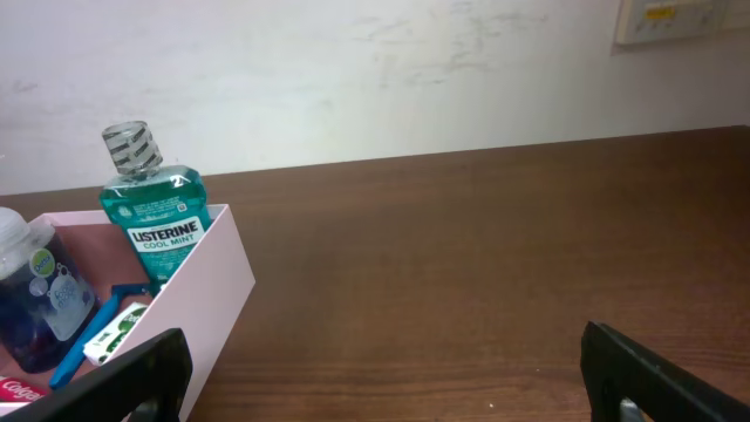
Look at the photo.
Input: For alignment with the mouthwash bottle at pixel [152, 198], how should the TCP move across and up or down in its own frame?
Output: Left 17.4 centimeters and down 4.5 centimeters
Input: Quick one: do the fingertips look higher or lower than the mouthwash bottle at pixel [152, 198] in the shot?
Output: Lower
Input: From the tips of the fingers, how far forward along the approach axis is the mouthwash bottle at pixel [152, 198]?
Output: 20.2 centimeters
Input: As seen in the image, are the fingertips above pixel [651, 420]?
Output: Yes
